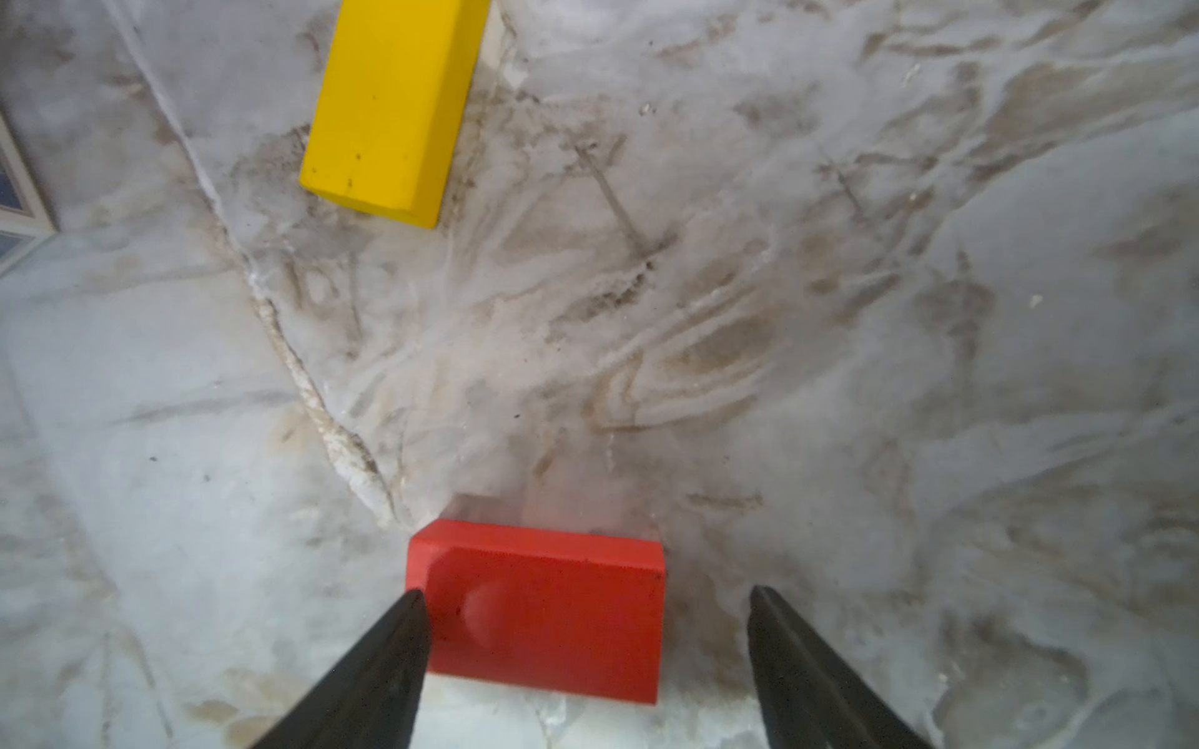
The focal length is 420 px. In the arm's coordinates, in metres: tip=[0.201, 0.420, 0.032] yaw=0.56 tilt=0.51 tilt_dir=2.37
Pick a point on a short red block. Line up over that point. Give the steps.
Short red block: pixel (545, 623)
Spot straight below the gripper: (593, 612)
Offset right in the picture ≈ -0.010 m
Offset up in the picture ≈ -0.002 m
Picture right, in the arm's axes = (cos(yaw), sin(yaw)) = (cos(0.56), sin(0.56)) = (0.847, 0.531)
Picture up, in the arm's axes = (-sin(yaw), cos(yaw)) = (-0.531, 0.847)
Move = offset right · picture right + offset up · picture up = -0.010 · (0.847, 0.531) + (-0.002) · (-0.531, 0.847) = (-0.007, -0.007) m
Target = tip + move = (0.201, 0.420) + (-0.007, -0.007) = (0.194, 0.413) m
Length of the move = √((-0.007)² + (-0.007)²) = 0.010 m
Already lined up (within 0.02 m)? 0.010 < 0.02, so yes
